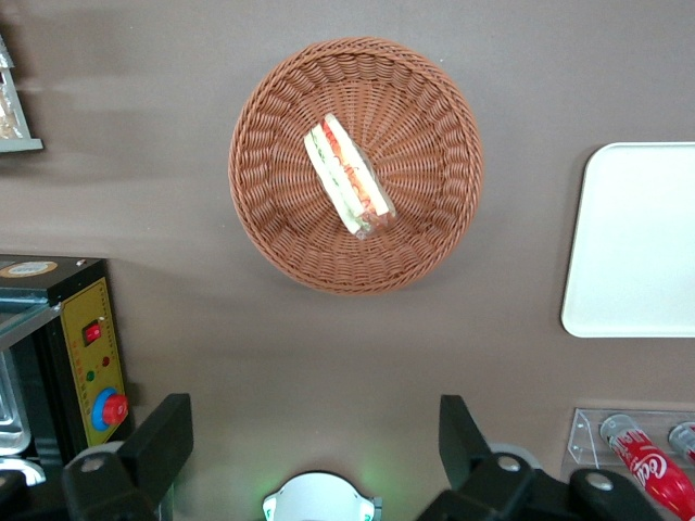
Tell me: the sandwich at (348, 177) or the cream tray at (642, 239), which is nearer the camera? The sandwich.
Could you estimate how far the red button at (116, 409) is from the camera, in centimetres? Roughly 60.7 cm.
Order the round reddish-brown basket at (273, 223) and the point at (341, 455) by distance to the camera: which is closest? The round reddish-brown basket at (273, 223).
